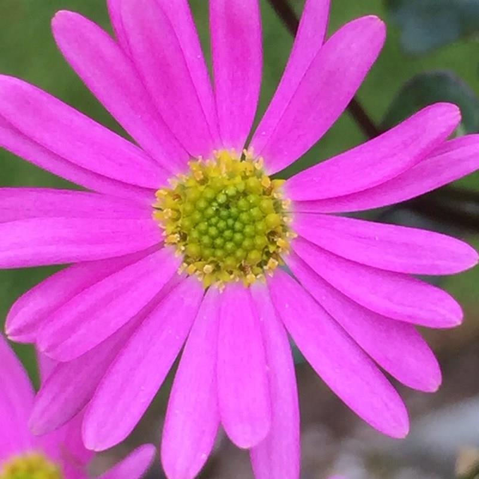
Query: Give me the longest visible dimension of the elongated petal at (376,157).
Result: 0.011m.
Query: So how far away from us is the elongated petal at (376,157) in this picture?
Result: 0.071m.
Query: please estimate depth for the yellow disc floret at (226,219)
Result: 0.080m.
